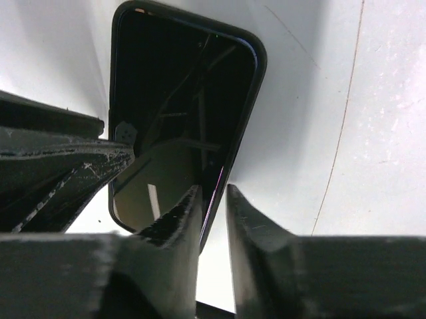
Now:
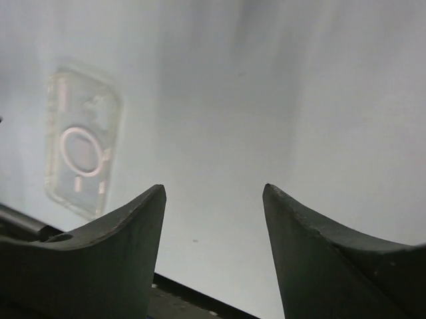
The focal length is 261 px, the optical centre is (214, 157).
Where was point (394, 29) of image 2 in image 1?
out of view
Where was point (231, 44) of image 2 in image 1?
out of view
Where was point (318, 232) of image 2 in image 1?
on the gripper
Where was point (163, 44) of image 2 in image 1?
out of view
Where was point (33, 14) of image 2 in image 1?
out of view
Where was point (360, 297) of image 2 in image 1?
on the gripper
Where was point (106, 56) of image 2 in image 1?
out of view
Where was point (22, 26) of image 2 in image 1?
out of view
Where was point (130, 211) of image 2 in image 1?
on the gripper
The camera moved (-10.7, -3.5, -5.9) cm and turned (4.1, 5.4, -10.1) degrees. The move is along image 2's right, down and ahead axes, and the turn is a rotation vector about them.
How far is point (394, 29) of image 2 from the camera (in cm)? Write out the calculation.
In image 1: out of view, so can't triangulate
Estimated depth ~ 16.1 cm
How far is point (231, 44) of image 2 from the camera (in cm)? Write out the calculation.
In image 1: out of view, so can't triangulate
Estimated depth ~ 19.5 cm
